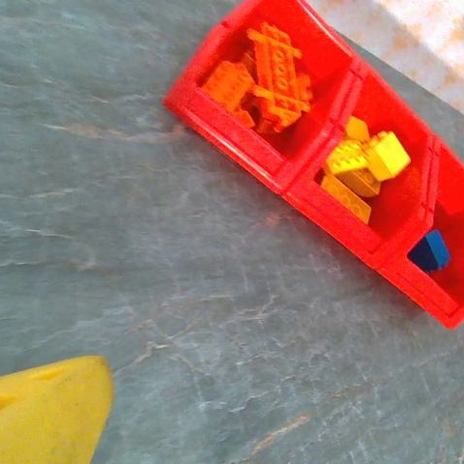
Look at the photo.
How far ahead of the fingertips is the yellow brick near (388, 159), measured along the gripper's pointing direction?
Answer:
Roughly 328 millimetres.
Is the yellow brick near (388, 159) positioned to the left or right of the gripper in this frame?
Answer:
Right.
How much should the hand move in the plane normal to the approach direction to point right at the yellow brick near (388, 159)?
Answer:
97 millimetres to the right / 33 millimetres down.
